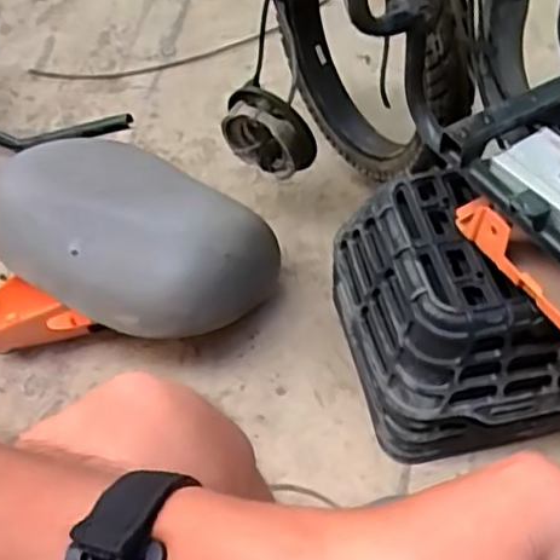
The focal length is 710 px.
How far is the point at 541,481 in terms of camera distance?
0.707 ft

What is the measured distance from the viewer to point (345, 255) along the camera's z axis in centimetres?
78.7

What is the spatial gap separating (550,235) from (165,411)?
1.308 feet

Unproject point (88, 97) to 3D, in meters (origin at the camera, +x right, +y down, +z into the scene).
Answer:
(-0.295, -0.281, 1.129)

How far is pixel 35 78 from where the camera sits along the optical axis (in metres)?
1.136

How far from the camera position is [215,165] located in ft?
3.478

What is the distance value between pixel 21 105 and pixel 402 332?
761 millimetres

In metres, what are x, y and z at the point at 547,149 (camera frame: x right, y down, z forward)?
(0.237, -0.115, 0.633)

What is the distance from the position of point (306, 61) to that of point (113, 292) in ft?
1.467

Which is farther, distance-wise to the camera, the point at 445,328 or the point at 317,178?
the point at 317,178

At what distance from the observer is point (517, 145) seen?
64.3 centimetres

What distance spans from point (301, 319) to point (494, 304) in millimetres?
313

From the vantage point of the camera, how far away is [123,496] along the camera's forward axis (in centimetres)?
24.0

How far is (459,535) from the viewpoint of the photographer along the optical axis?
0.670 feet

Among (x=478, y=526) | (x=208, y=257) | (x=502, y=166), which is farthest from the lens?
(x=208, y=257)

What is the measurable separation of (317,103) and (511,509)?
851 millimetres

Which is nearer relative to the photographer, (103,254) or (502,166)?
(502,166)

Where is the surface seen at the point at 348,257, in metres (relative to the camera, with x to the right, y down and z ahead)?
(0.075, -0.024, 0.775)

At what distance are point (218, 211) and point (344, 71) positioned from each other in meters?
0.541

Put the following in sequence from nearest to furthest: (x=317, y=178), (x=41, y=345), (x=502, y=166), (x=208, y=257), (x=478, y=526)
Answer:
(x=478, y=526)
(x=502, y=166)
(x=208, y=257)
(x=41, y=345)
(x=317, y=178)

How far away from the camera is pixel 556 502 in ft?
0.698

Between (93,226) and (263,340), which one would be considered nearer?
(93,226)

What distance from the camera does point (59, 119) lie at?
1.095 metres
